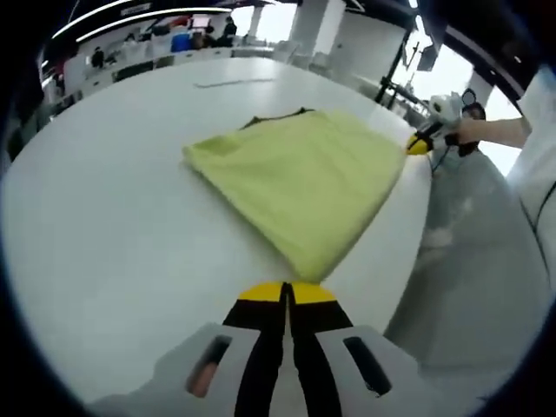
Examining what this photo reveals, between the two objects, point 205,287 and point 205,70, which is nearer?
point 205,287

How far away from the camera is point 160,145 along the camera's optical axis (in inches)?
8.09

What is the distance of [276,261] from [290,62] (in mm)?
2790

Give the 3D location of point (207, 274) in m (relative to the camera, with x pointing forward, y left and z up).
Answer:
(0.125, 0.060, -0.053)

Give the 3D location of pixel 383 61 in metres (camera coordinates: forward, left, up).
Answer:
(2.913, -2.338, 3.411)

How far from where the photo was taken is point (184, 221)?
148 mm

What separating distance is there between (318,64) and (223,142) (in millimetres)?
3837

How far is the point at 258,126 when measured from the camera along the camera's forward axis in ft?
0.86

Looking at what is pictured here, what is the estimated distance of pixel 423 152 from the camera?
0.30 meters

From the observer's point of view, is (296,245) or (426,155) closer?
(296,245)

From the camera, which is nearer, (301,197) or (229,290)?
(229,290)

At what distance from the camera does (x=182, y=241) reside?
13.5 centimetres

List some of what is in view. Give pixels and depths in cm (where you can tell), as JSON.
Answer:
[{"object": "white tabletop", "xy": [104, 226]}, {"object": "yellow-green garment", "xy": [300, 182], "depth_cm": 19.4}]

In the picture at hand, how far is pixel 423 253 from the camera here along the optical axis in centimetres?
18.7

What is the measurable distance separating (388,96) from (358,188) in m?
2.10

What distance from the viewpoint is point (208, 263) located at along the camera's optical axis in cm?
13.0

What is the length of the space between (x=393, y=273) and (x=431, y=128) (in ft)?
1.14

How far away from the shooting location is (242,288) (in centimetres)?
12.5
